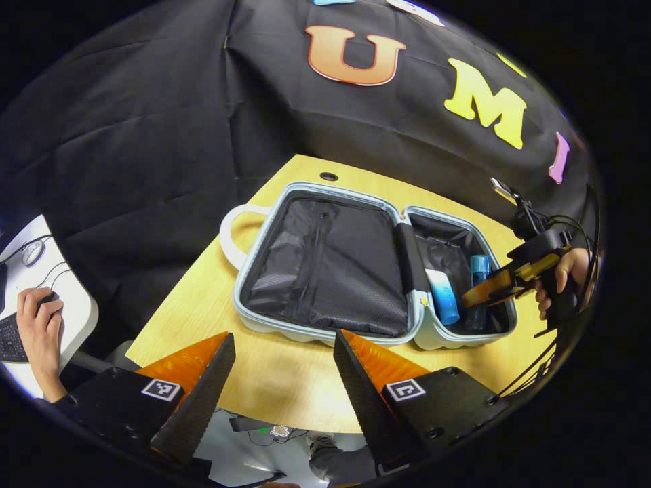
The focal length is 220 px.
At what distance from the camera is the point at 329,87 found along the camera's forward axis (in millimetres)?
507

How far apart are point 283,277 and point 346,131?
1.948ft

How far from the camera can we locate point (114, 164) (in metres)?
0.369

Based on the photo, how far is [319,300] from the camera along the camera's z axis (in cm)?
23.6

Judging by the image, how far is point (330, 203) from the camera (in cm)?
39.5

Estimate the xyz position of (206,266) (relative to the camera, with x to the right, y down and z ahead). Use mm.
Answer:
(-158, 34, 257)

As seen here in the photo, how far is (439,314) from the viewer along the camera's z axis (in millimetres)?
290

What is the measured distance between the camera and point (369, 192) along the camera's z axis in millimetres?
578

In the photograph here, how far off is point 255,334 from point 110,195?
2.252ft

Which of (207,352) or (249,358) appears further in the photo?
(249,358)

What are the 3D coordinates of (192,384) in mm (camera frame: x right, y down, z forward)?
(-54, 70, 61)

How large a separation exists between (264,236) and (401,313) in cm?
20.1

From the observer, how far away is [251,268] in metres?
0.226

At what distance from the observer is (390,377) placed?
0.081 meters

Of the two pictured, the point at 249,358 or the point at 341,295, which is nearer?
the point at 249,358

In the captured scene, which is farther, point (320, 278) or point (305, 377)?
point (320, 278)

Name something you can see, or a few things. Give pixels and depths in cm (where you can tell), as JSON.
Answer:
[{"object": "pale blue suitcase", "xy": [291, 332], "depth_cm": 19.8}, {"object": "wooden table", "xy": [277, 386], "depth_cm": 17.8}, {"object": "clear blue bottle", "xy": [477, 274]}]

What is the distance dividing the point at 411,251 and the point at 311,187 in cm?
21.5
